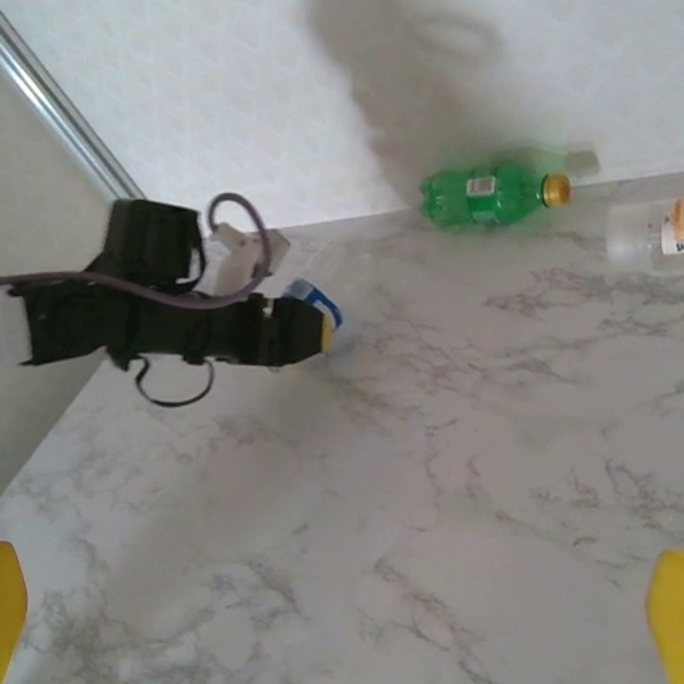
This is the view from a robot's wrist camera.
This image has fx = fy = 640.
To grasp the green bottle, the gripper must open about six centimetres.
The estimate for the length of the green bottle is fifteen centimetres.
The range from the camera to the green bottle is sixty-four centimetres.
